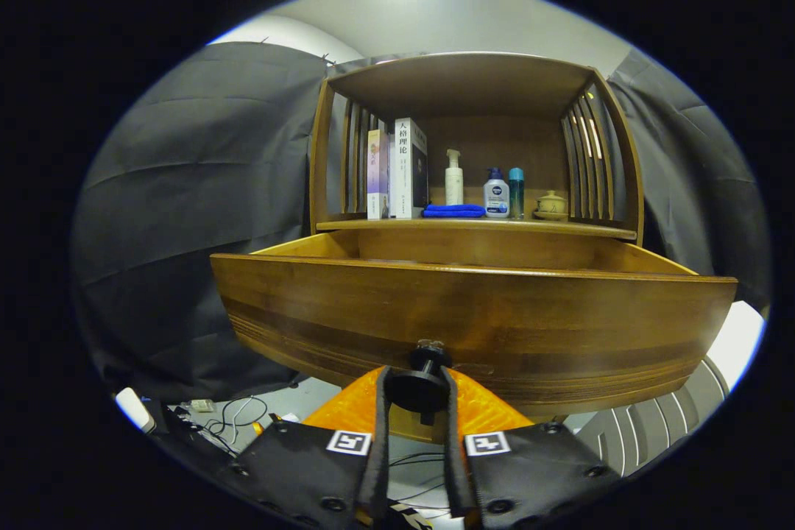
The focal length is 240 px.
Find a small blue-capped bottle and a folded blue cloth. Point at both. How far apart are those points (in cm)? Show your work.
Small blue-capped bottle: pixel (496, 194), depth ≈ 51.8 cm
Folded blue cloth: pixel (453, 211), depth ≈ 50.4 cm
Offset in the image plane ≈ 11.9 cm
Depth offset = 51.8 - 50.4 = 1.4 cm
Straight-line distance = sqrt(offset in the image plane^2 + depth offset^2) = sqrt(11.9^2 + 1.4^2) = 12.0 cm
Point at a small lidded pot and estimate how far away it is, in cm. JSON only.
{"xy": [550, 206], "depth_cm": 50.0}
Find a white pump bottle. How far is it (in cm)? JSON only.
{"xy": [453, 179], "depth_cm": 54.0}
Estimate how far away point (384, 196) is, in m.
0.510
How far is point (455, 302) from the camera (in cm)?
14.5
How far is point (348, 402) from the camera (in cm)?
9.3
